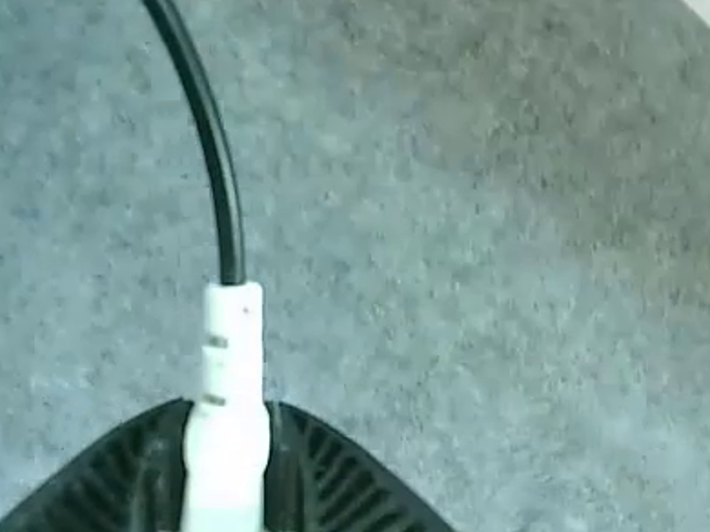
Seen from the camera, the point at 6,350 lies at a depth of 22.0 cm.
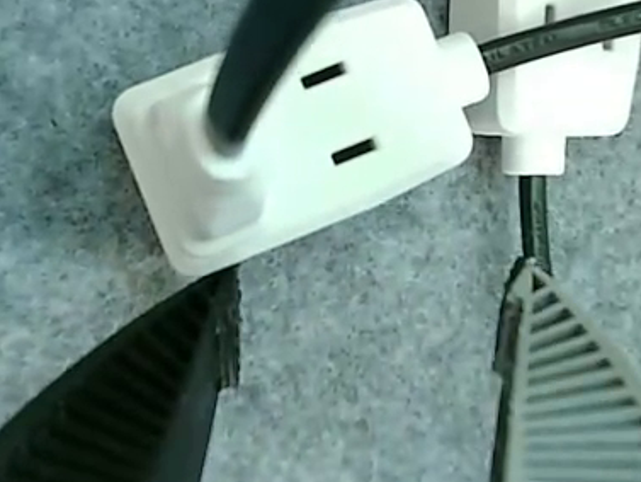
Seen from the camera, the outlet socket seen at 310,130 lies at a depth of 11.1 cm.
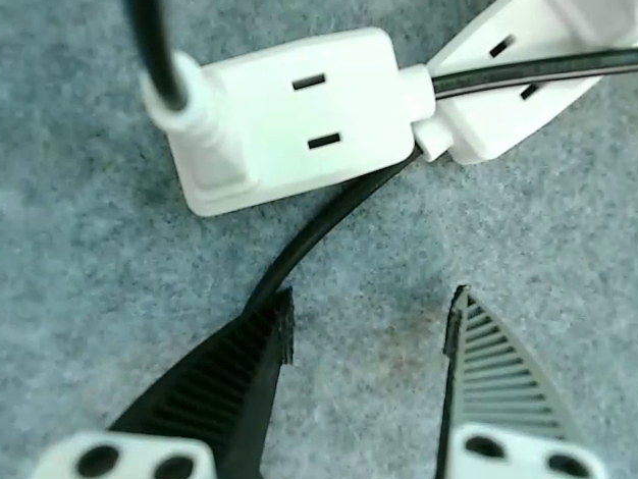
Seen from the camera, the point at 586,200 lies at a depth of 13.6 cm.
